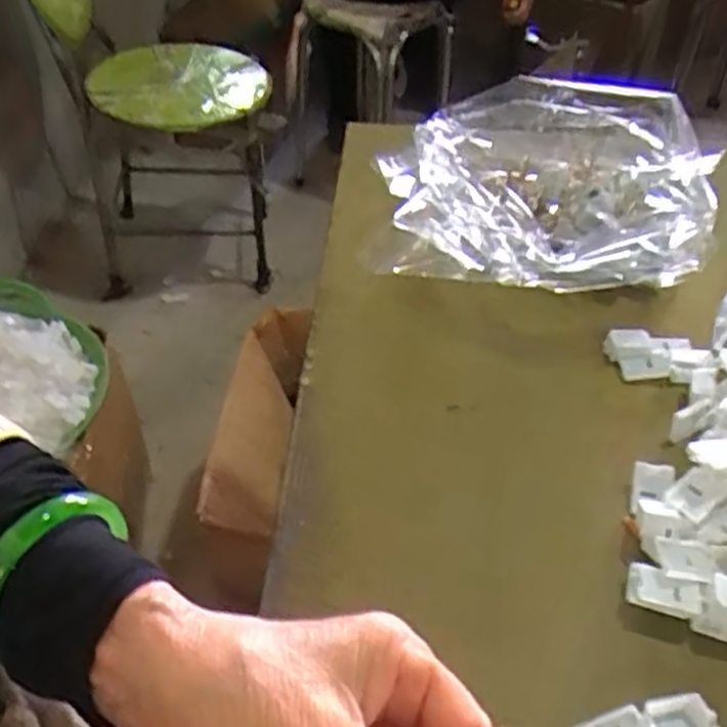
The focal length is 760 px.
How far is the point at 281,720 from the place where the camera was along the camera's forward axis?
23.0cm

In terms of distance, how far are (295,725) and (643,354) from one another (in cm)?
33.1

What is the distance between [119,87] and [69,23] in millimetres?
134

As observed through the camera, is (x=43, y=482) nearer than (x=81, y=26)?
Yes

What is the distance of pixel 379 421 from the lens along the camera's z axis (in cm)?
42.7

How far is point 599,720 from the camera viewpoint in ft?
0.994

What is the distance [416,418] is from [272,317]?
0.750 metres

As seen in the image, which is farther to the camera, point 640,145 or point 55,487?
point 640,145

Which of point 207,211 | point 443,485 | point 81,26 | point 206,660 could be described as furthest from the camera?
point 207,211

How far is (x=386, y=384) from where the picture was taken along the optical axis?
0.445m

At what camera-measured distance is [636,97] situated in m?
0.520

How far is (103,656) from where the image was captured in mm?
271

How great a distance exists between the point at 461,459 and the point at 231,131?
1.326m

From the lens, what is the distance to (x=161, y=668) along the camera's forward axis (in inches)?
10.03

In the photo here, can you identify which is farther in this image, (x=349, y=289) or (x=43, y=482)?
(x=349, y=289)

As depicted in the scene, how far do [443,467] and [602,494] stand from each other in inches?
3.30

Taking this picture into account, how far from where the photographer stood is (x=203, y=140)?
1.684m

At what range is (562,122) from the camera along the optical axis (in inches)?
23.88

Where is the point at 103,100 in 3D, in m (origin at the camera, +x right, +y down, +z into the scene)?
(-0.470, -0.476, 1.374)

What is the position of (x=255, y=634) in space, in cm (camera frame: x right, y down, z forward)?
(-3.7, 9.2, 25.8)

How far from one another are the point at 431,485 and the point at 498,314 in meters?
0.157

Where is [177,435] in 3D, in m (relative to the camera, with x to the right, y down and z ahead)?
(-0.372, 0.144, 1.517)

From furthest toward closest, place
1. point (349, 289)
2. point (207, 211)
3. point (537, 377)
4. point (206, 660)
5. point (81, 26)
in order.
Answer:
1. point (207, 211)
2. point (81, 26)
3. point (349, 289)
4. point (537, 377)
5. point (206, 660)
